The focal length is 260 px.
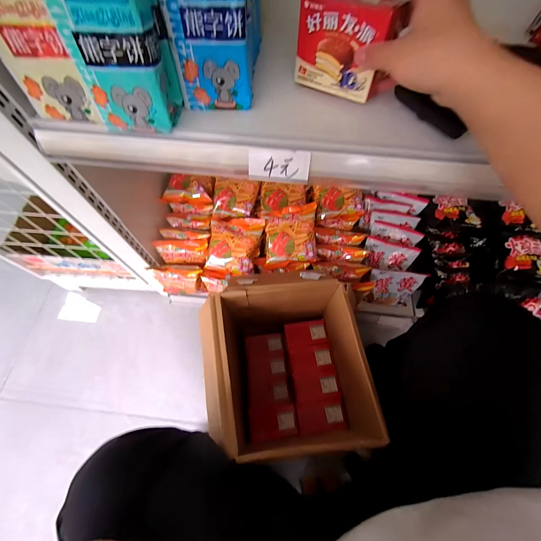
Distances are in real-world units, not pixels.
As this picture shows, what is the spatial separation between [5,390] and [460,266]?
131.4cm

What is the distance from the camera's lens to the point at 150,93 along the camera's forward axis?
288 mm

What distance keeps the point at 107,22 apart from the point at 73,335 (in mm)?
877

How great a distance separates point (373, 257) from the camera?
71.2 centimetres

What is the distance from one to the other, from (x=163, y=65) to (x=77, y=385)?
85.8cm

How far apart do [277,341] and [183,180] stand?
50.6cm

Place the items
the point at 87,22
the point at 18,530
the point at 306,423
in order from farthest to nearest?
the point at 18,530, the point at 306,423, the point at 87,22

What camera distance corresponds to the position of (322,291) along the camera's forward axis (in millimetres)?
539

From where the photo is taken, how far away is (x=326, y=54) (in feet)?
1.052

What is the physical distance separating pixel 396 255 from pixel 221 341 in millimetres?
504

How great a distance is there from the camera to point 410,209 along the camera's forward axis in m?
0.738

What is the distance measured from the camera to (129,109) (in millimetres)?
299

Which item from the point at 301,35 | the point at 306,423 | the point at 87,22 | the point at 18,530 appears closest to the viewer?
the point at 87,22

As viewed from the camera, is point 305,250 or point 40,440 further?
point 40,440

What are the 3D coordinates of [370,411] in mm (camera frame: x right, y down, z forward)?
(163, 228, 430)

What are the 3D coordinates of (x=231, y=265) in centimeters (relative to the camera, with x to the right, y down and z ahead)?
(-9.5, -1.2, 63.9)

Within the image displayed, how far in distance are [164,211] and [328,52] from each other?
54.2cm

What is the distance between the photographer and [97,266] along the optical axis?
2.423 feet

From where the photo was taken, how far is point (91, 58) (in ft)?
0.853

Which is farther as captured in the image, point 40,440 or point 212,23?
point 40,440

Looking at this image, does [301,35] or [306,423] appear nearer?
[301,35]

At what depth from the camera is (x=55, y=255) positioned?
2.207 ft

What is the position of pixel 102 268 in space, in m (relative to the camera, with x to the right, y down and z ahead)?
(-0.473, -0.006, 0.745)
